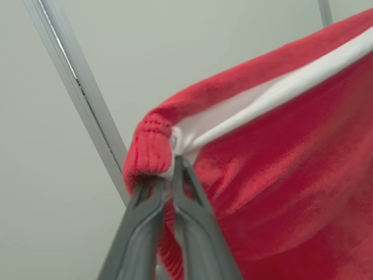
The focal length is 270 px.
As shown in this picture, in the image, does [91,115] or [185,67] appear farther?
[185,67]

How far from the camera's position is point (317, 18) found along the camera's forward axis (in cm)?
114.6

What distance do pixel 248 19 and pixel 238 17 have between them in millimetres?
43

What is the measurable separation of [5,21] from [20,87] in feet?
0.437

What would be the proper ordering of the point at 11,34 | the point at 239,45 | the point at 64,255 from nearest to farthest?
1. the point at 11,34
2. the point at 64,255
3. the point at 239,45

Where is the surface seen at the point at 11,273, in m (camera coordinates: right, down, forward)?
(-0.377, 0.287, 0.561)

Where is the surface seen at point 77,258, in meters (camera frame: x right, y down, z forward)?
(-0.262, 0.286, 0.644)

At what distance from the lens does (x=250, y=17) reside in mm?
934

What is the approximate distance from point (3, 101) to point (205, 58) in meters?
0.549

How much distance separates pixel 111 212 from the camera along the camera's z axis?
0.691 m

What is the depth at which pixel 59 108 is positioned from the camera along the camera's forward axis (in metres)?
0.612

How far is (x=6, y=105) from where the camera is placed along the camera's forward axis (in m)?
0.549

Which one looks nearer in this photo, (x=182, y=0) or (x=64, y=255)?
(x=64, y=255)

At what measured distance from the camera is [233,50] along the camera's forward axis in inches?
35.41

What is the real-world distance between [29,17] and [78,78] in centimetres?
15.7

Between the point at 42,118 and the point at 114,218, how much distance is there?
302mm

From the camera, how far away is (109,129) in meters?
0.680

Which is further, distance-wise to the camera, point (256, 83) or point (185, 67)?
point (185, 67)

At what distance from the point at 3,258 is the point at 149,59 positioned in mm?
580

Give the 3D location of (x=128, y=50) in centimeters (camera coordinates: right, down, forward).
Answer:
(-15.0, -23.0, 69.8)

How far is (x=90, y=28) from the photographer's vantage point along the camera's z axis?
639mm

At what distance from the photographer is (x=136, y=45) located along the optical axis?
710 mm

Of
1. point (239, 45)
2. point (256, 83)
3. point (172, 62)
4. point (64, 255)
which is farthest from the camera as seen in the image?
point (239, 45)
